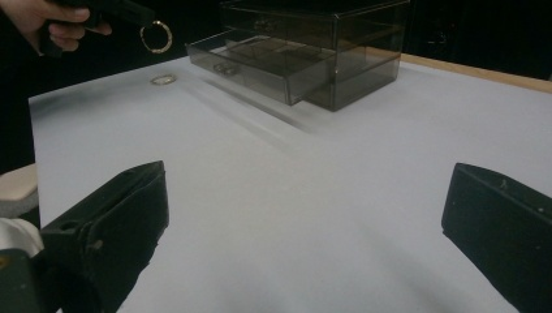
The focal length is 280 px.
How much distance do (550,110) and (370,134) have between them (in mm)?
194

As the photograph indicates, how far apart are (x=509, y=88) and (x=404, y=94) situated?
0.12 meters

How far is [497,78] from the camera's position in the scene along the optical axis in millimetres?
365

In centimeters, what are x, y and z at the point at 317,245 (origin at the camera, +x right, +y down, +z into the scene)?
(2.9, 6.0, 19.1)

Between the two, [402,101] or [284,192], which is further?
[402,101]

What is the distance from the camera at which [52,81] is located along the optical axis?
51.2 centimetres

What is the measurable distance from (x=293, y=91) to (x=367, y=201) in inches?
5.10

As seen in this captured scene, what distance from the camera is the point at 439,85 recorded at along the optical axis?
1.196ft

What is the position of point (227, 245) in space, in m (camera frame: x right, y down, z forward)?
(-0.033, 0.062, 0.198)

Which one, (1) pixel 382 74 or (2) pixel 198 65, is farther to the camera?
(2) pixel 198 65

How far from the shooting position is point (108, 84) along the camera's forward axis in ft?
1.60

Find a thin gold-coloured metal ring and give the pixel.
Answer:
(154,35)

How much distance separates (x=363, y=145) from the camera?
0.28 m

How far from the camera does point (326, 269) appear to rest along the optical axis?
0.18 meters

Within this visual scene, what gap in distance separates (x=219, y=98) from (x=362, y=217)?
10.52 inches

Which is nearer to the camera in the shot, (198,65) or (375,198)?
(375,198)

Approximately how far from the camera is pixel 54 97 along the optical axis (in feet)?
1.51

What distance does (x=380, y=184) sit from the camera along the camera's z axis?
0.23 meters
